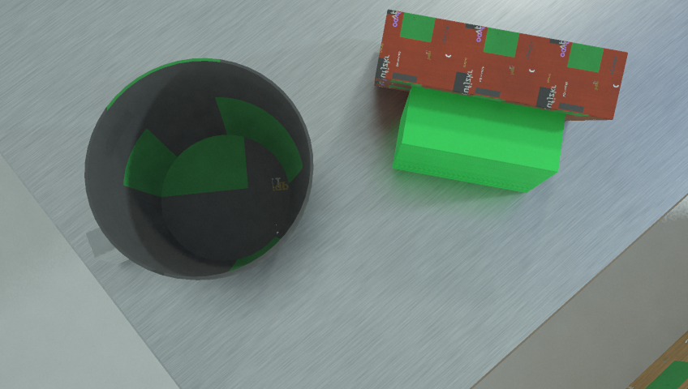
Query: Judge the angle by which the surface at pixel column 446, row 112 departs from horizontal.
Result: 0 deg
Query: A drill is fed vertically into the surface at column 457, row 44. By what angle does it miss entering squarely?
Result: 17 deg
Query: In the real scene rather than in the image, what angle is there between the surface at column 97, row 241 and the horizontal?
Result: 0 deg
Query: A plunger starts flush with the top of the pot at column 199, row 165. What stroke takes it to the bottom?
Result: 113 millimeters
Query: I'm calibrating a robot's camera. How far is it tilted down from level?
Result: 79 deg
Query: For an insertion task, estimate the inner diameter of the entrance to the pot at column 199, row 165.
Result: 149 millimeters
